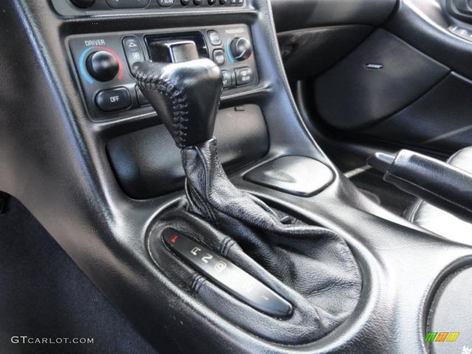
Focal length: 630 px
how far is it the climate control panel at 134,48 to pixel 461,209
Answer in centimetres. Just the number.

34.3

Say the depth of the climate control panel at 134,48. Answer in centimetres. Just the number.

61.7

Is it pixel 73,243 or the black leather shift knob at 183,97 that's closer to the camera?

black leather shift knob at 183,97

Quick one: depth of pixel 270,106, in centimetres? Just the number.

78.3

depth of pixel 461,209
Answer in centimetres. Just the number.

56.3

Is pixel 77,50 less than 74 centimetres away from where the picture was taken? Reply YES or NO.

YES.

